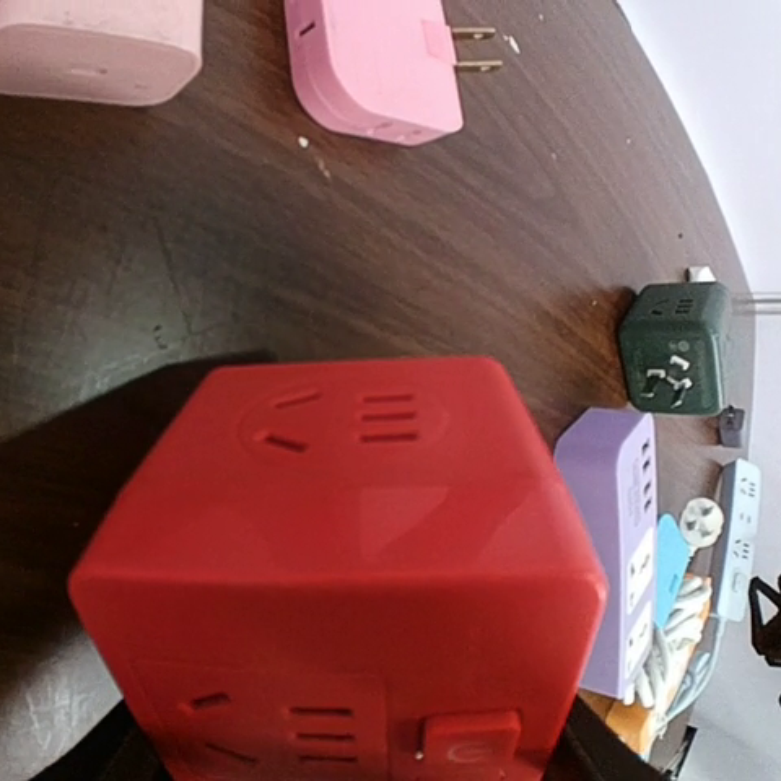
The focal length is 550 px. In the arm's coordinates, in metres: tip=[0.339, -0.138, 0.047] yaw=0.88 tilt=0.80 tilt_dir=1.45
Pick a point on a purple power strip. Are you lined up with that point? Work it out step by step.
Purple power strip: pixel (609, 451)
Spot straight below the gripper: (235, 617)
Error right in the image ≈ 0.156 m
Error up in the image ≈ 0.032 m
Image right, in the arm's axes = (cos(yaw), sin(yaw)) = (cos(0.88), sin(0.88)) = (0.637, 0.771)
Image up, in the arm's axes = (-sin(yaw), cos(yaw)) = (-0.771, 0.637)
Move = error right × image right + error up × image up = 0.156 × (0.637, 0.771) + 0.032 × (-0.771, 0.637) = (0.075, 0.141) m
New position = tip + move = (0.339, -0.138) + (0.075, 0.141) = (0.414, 0.003) m
Length of the move = √(0.075² + 0.141²) = 0.160 m
Lined up (within 0.02 m)? 0.160 ≥ 0.02, so no
